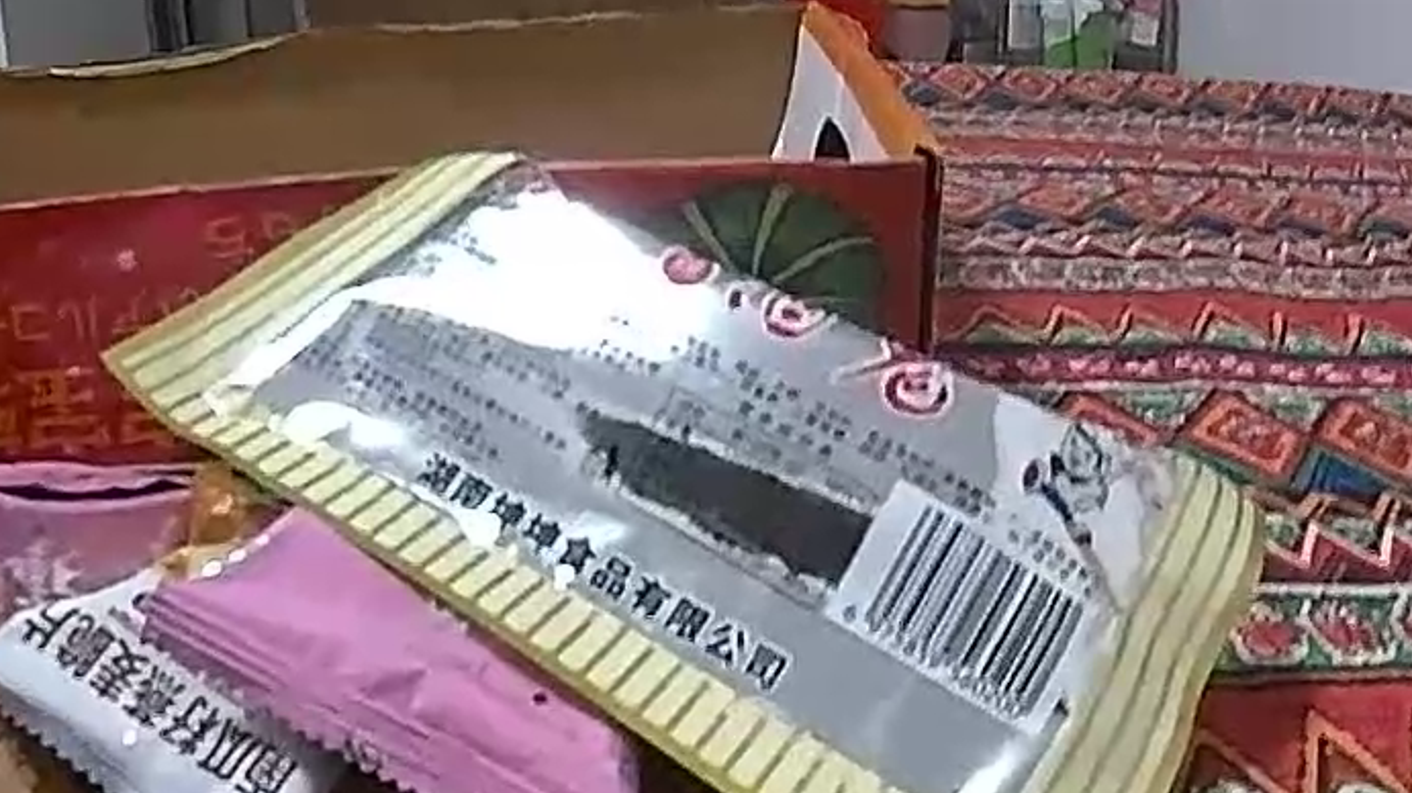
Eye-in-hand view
Looking at the yellow-striped silver packet at (x=928, y=620), how wide is it, in millimeters? No need to be exact. Answer: Approximately 67mm
the depth at the yellow-striped silver packet at (x=928, y=620), in millimeters? No need to be exact. Answer: Approximately 206mm
Checking: how far is the pink packet at (x=338, y=648) from my camera right now, in millimeters? No need to be exact. Answer: Approximately 215mm
